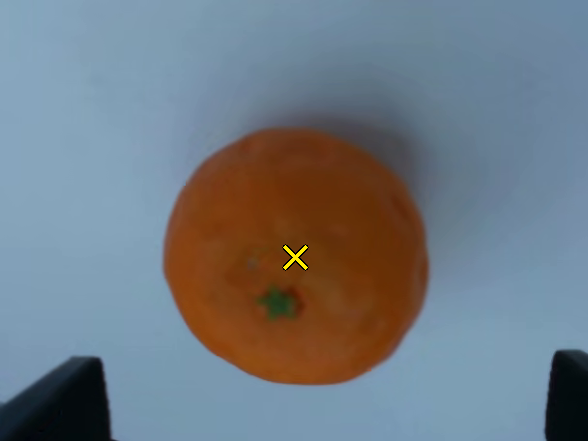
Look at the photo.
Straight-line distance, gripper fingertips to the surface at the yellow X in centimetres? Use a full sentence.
The gap between the jaw tips and the surface at the yellow X is about 3.6 cm.
